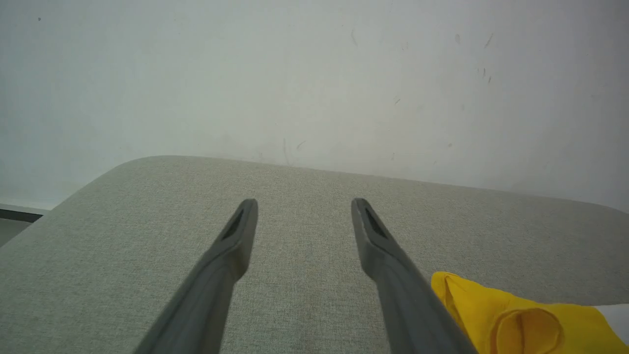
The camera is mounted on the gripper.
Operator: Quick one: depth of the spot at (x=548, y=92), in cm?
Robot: 49.6 cm
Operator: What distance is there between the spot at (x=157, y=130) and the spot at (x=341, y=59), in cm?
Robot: 45.1 cm
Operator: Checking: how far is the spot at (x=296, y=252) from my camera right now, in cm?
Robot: 24.5 cm
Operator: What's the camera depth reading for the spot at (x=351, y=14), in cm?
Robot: 44.7 cm
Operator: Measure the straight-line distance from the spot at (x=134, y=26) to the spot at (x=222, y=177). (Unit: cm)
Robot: 37.1 cm
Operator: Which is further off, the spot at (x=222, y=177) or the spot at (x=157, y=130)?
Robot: the spot at (x=157, y=130)
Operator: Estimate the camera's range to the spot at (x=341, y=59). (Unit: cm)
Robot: 48.7 cm
